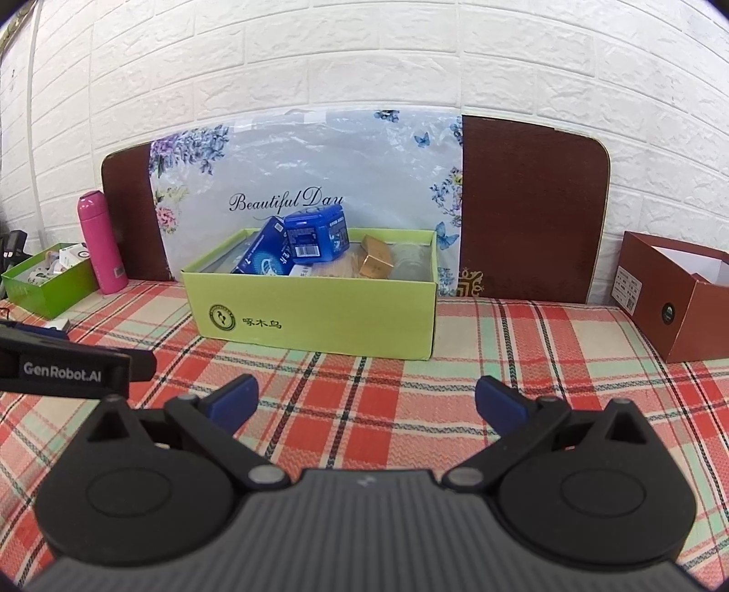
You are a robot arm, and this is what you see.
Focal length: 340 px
Prompt: How distant is the spot at (500, 202) from the pink bottle located at (100, 241) in mm? Answer in a sentence.
Response: A straight line from the pink bottle located at (100, 241) to the spot at (500, 202) would be 659 millimeters long.

Prompt: Which is at a greater distance from the camera, the pink bottle located at (100, 241) or the blue carton located at (267, 255)? Answer in a sentence.
Response: Comparing the pink bottle located at (100, 241) with the blue carton located at (267, 255), the object at greater depth is the pink bottle.

Prompt: When you look at this photo, can you tell me which of the two, the blue tin located at (316, 236) or the spot at (425, 410), is positioned farther away from the camera that took it? Answer in a sentence.
Response: Out of the blue tin located at (316, 236) and the spot at (425, 410), the one further from the camera is the blue tin located at (316, 236).

Prompt: How far off is the spot at (293, 385) from whoever took this picture in mm? Answer in a sentence.
Response: The distance between the camera and the spot at (293, 385) comes out to 310 millimeters.

